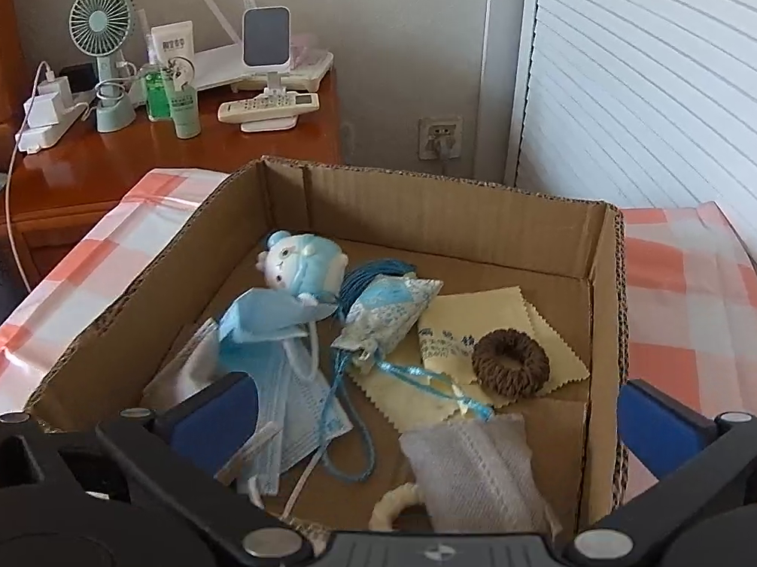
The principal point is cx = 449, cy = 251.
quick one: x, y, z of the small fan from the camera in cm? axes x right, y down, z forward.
(-47.2, -32.8, 63.0)
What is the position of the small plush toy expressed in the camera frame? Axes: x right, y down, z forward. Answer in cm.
(-7.6, 1.0, 31.7)
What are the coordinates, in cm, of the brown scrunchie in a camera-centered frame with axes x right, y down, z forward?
(4.0, 6.4, 30.5)
